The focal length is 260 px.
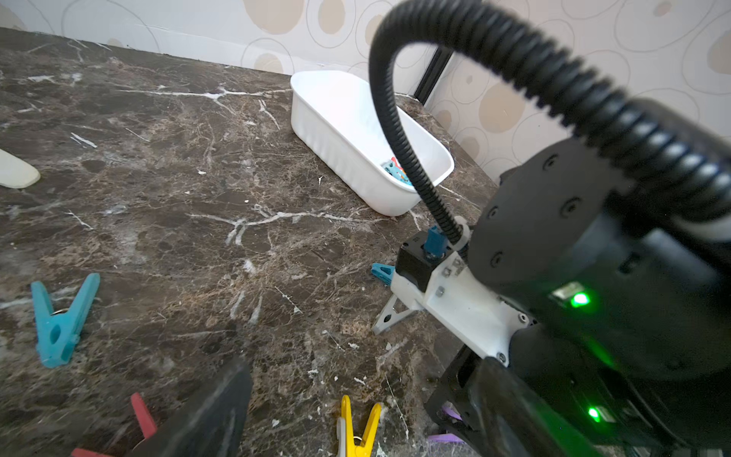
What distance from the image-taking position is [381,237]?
1.082 feet

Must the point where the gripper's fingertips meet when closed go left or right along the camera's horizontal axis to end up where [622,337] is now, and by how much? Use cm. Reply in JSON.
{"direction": "right", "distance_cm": 7.5}

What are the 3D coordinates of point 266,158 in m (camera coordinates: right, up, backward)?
(-0.125, 0.083, -0.333)

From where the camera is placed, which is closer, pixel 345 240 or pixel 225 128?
pixel 345 240

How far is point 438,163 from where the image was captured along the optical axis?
40.6 centimetres

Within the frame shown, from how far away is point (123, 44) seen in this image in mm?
382

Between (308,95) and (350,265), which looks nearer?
(350,265)

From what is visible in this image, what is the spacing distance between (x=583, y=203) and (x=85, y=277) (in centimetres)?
29.3

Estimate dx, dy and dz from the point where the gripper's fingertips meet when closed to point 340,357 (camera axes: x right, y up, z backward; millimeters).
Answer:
(-19, -56, -129)

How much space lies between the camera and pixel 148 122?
293mm

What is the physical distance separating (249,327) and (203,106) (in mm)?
293

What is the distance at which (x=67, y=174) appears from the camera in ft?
0.739

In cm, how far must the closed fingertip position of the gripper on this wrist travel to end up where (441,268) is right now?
8.1

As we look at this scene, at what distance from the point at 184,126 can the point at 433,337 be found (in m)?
0.369

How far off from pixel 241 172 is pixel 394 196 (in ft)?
0.604

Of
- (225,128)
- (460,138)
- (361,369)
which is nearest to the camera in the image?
(361,369)

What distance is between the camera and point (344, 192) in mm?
353

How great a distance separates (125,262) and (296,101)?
0.254 m

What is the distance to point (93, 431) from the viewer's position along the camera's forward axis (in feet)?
0.483

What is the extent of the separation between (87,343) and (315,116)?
0.289 meters

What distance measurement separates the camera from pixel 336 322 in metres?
0.241

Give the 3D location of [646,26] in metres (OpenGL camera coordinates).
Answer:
(0.457, 0.302, -0.411)

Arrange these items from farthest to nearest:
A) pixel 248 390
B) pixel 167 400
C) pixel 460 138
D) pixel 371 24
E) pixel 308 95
pixel 460 138 → pixel 371 24 → pixel 308 95 → pixel 167 400 → pixel 248 390

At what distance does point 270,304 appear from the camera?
227 millimetres

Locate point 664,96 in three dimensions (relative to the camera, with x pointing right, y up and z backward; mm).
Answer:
(481, 195, -407)

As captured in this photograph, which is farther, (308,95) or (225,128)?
(308,95)

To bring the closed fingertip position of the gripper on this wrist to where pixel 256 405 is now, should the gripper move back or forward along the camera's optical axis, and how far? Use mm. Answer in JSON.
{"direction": "forward", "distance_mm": 87}
